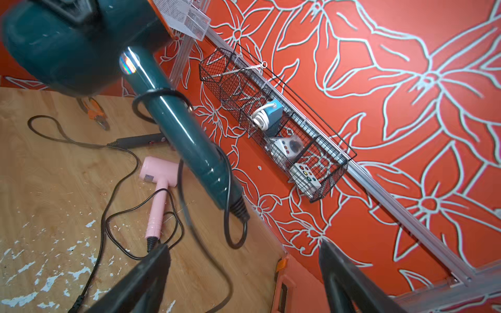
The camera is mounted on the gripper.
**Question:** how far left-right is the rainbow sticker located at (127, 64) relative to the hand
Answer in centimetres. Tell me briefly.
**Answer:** About 10.3 cm left.

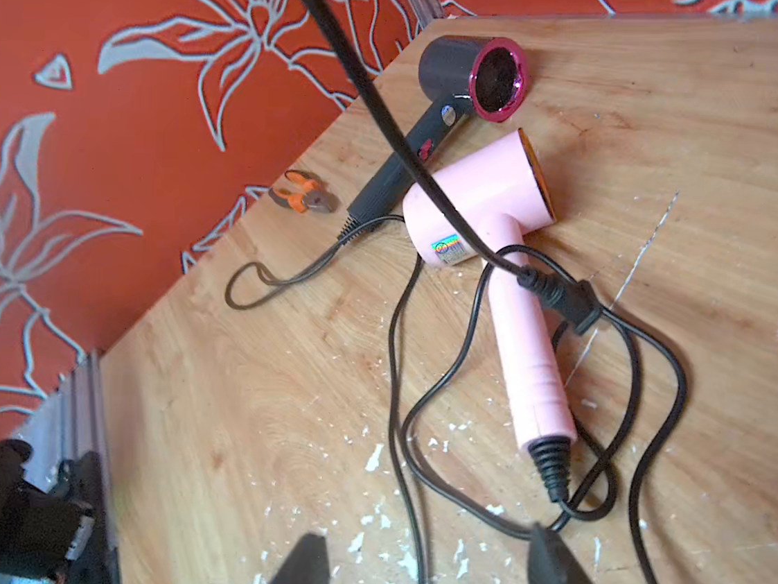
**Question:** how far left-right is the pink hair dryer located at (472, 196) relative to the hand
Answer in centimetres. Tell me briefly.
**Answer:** About 2.9 cm right.

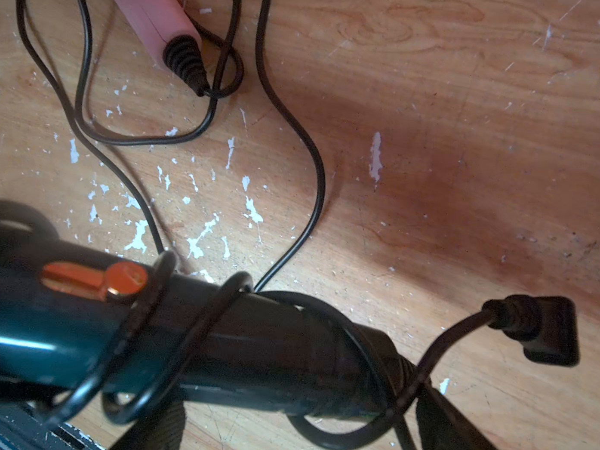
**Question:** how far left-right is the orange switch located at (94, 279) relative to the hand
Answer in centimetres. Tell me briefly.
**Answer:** About 5.0 cm left.

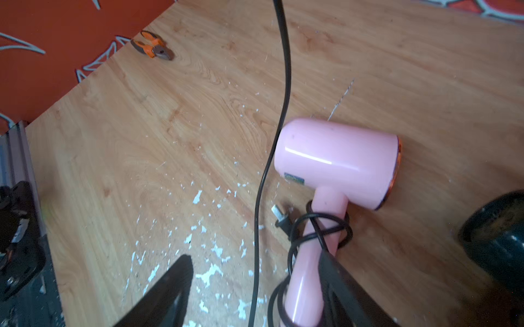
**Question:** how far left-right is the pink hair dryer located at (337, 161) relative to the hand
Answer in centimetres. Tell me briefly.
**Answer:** About 8.7 cm right.

